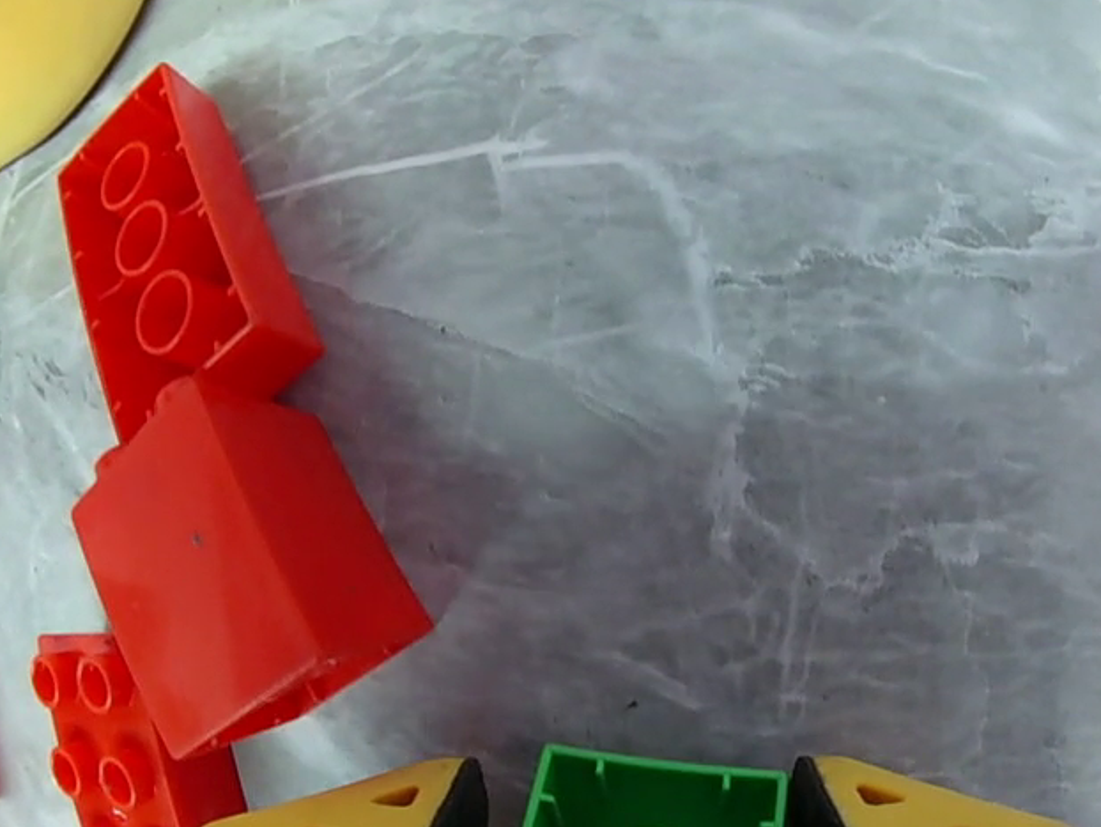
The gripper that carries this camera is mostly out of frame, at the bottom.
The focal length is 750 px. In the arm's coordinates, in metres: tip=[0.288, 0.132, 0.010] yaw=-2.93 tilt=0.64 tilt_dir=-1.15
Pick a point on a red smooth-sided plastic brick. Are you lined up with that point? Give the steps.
Red smooth-sided plastic brick: at (241, 588)
Spot straight below the gripper: (645, 792)
Error right in the picture ≈ -0.042 m
Error up in the picture ≈ 0.027 m
Picture right, in the arm's axes = (cos(yaw), sin(yaw)) = (cos(-2.93), sin(-2.93)) = (-0.978, -0.210)
Picture up, in the arm's axes = (-sin(yaw), cos(yaw)) = (0.210, -0.978)
Move = error right · picture right + error up · picture up = -0.042 · (-0.978, -0.210) + 0.027 · (0.210, -0.978) = (0.047, -0.018) m
New position = tip + move = (0.288, 0.132) + (0.047, -0.018) = (0.335, 0.114) m
Distance to move = √(0.047² + (-0.018)²) = 0.050 m
Lined up (within 0.02 m)? 0.050 ≥ 0.02, so no
